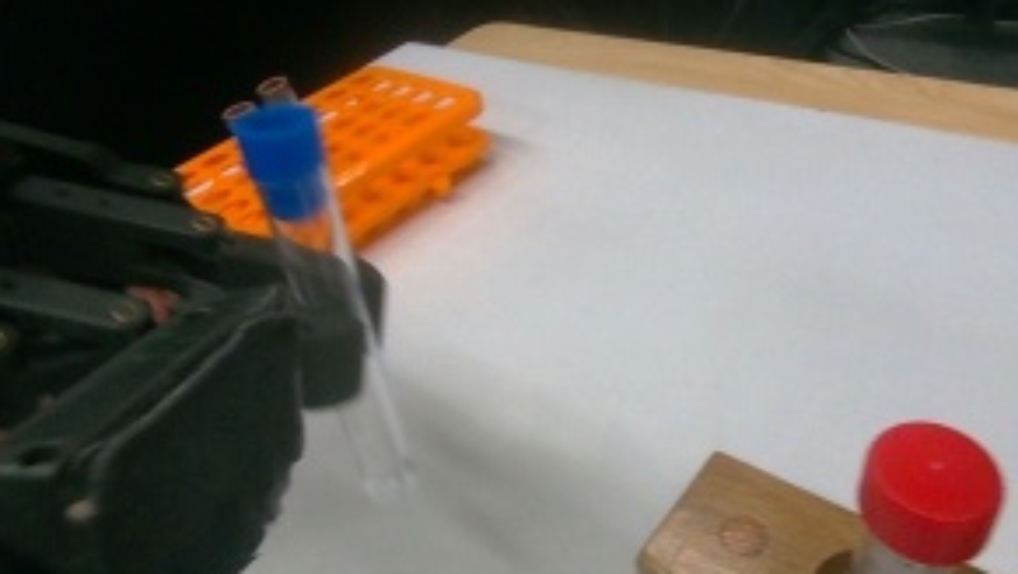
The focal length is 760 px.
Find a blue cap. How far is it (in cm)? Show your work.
Location: (274, 131)
Edge pixels: (271, 105), (293, 218)
Size in the image = sqrt((293 - 271)**2 + (218 - 105)**2) = 115 px
Physical size ~ 2.2 cm
Depth = focal length * physical size / size in the image = 760 * 2.2 / 115 = 14.5 cm
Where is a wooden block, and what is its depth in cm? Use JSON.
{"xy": [743, 558], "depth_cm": 16.1}
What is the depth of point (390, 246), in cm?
43.6
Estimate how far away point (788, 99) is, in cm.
51.4
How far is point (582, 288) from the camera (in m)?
0.375
